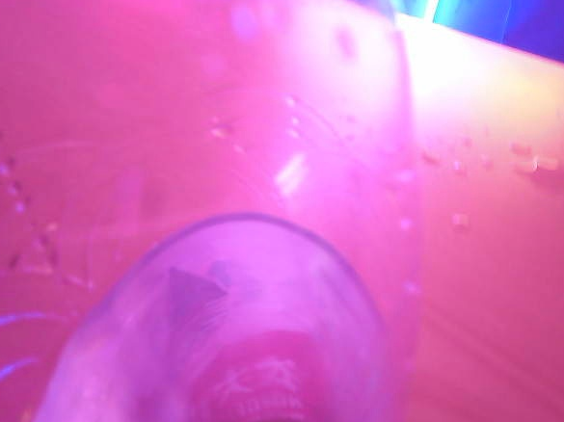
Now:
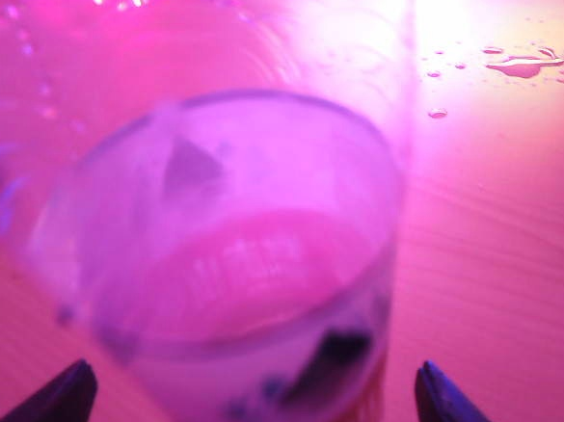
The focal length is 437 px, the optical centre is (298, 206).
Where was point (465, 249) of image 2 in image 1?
[483, 420]
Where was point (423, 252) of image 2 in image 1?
[440, 419]
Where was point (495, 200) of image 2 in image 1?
[516, 357]
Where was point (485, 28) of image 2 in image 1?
[515, 115]
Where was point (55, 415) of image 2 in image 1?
on the gripper
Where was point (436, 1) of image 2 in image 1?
[466, 67]
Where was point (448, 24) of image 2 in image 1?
[477, 102]
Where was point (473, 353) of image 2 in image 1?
out of view
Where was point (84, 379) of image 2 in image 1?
on the gripper
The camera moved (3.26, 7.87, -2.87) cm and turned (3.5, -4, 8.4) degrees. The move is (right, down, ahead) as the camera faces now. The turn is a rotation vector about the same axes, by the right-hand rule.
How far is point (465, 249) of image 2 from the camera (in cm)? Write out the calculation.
Same point in image 1: (483, 420)
Lens distortion: small
Corrected for the turn = (483, 420) rotated by (-3.5, 4, -8.4) degrees = (560, 429)
Shift in y = 429 - 249 = 180 px
Pixels from centre = 429 - 206 = 223 px
Depth = (focal length × move down - pixels from centre × move ahead) / shift = (437 × 7.87 - 223 × (-2.87)) / 180 = (3439.19 - (-640.01)) / 180 = 4079.2 / 180 = 22.7 cm
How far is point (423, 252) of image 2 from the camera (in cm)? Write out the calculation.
Same point in image 1: (440, 419)
Lens distortion: small
Corrected for the turn = (440, 419) rotated by (-3.5, 4, -8.4) degrees = (513, 433)
Shift in y = 433 - 252 = 181 px
Pixels from centre = 433 - 206 = 227 px
Depth = (focal length × move down - pixels from centre × move ahead) / shift = (437 × 7.87 - 227 × (-2.87)) / 181 = (3439.19 - (-651.49)) / 181 = 4090.68 / 181 = 22.6 cm
